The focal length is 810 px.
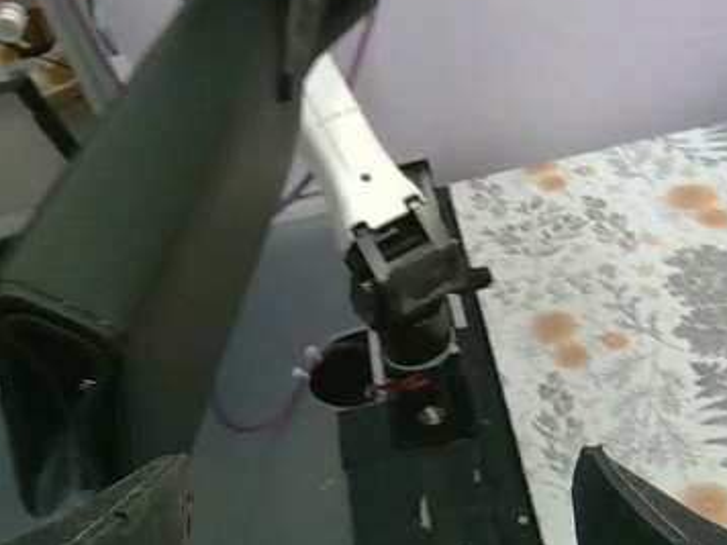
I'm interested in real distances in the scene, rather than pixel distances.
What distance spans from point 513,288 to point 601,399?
0.158 m

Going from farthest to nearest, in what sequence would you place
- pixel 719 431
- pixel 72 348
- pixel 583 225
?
1. pixel 583 225
2. pixel 719 431
3. pixel 72 348

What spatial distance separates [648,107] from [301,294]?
0.441 meters

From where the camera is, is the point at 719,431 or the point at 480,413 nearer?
the point at 719,431

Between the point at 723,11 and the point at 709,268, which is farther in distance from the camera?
the point at 723,11

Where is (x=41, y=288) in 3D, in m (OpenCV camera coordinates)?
(-0.054, 0.003, 0.137)

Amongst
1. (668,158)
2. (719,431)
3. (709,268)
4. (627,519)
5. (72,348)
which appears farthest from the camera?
(668,158)

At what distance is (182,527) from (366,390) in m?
0.548

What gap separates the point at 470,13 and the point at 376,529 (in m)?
0.525

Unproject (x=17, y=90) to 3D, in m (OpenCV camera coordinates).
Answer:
(-0.333, -0.173, 0.805)

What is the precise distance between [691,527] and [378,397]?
0.578 m

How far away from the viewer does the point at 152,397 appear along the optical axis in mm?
157

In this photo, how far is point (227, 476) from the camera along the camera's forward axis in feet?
2.117

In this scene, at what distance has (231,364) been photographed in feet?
2.466

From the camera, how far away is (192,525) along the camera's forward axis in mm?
614

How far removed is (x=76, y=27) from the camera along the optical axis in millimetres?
783

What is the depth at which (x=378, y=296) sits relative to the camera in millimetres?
599

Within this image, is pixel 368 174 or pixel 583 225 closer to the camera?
pixel 368 174

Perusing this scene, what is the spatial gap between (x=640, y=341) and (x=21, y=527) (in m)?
0.538

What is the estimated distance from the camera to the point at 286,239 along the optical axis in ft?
2.935

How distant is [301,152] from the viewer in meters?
0.627

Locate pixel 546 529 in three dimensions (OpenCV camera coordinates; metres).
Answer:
(0.126, 0.178, 0.535)

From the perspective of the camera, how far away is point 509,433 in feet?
2.006
